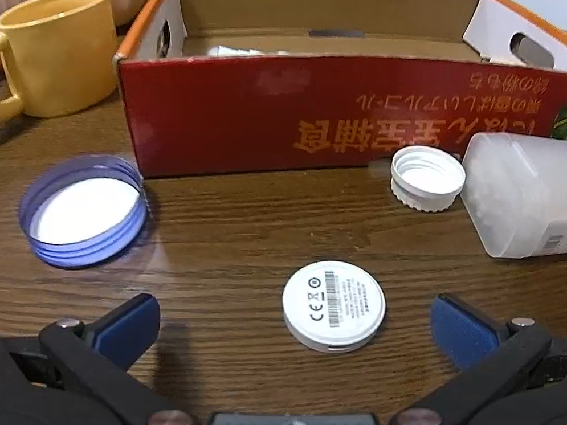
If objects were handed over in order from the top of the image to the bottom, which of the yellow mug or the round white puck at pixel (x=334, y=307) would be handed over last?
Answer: The round white puck.
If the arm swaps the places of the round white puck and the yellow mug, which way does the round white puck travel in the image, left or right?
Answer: Left.
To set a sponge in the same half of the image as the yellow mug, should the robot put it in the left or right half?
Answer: Left.
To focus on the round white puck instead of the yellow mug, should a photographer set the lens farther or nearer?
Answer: Nearer.
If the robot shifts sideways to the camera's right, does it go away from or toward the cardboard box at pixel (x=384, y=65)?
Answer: Toward.
